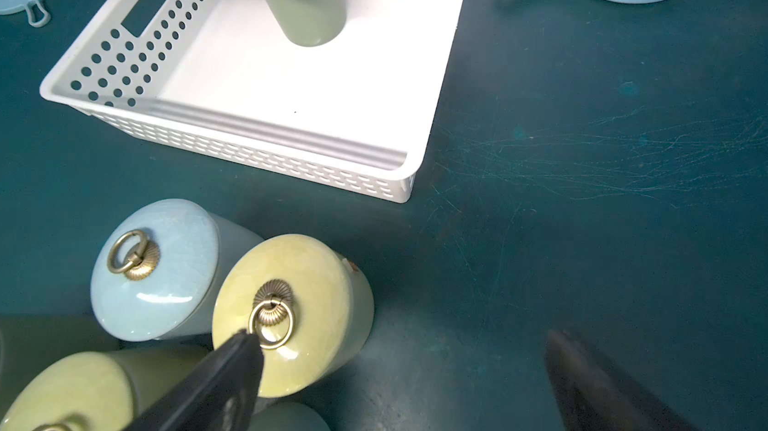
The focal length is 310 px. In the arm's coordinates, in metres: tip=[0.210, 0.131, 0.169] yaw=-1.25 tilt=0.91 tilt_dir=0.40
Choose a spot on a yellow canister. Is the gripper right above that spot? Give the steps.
Yellow canister: pixel (295, 294)
Spot straight below the gripper: (418, 346)
Error right in the picture ≈ -0.065 m
Error up in the picture ≈ 0.025 m
Picture right, in the arm's axes = (cos(yaw), sin(yaw)) = (cos(-1.25), sin(-1.25)) = (0.315, -0.949)
Picture up, in the arm's axes = (-sin(yaw), cos(yaw)) = (0.949, 0.315)
Move = error right * picture right + error up * picture up = -0.065 * (0.315, -0.949) + 0.025 * (0.949, 0.315) = (0.003, 0.070) m
Target = tip + move = (0.210, 0.131) + (0.003, 0.070) = (0.213, 0.201) m
Length of the move = sqrt(0.003^2 + 0.070^2) = 0.070 m
Lined up (within 0.02 m)? 0.070 >= 0.02, so no
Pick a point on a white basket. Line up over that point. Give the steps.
White basket: pixel (210, 87)
Spot straight below the gripper: (418, 346)
Error right in the picture ≈ -0.237 m
Error up in the picture ≈ 0.247 m
Picture right, in the arm's axes = (cos(yaw), sin(yaw)) = (cos(-1.25), sin(-1.25)) = (0.315, -0.949)
Picture up, in the arm's axes = (-sin(yaw), cos(yaw)) = (0.949, 0.315)
Move = error right * picture right + error up * picture up = -0.237 * (0.315, -0.949) + 0.247 * (0.949, 0.315) = (0.160, 0.303) m
Target = tip + move = (0.210, 0.131) + (0.160, 0.303) = (0.370, 0.434) m
Length of the move = sqrt(0.160^2 + 0.303^2) = 0.343 m
Lined up before moving (within 0.02 m)? 0.343 >= 0.02, so no
